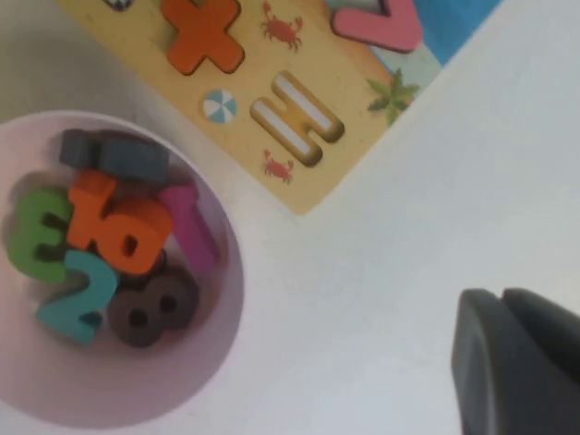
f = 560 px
1. How far does point (x=356, y=61) lie from the point of view of this shot, in cm?
24.2 cm
2. How far does point (x=59, y=86) lie from the point of view of this shot, in cm?
24.7 cm
3. How far does point (x=489, y=397) lie from the point of view of this shot, in cm?
7.1 cm
4. How far does point (x=123, y=332) lie from the point of view of this shot, in cm?
25.4 cm
5. How far does point (x=356, y=90) lie from the point of view of this shot, in cm?
24.4 cm
6. How far does point (x=258, y=72) lie from the point of view of this shot, in cm?
24.2 cm
7. At what distance from the camera does point (x=328, y=381) appear, in cm?
27.3 cm
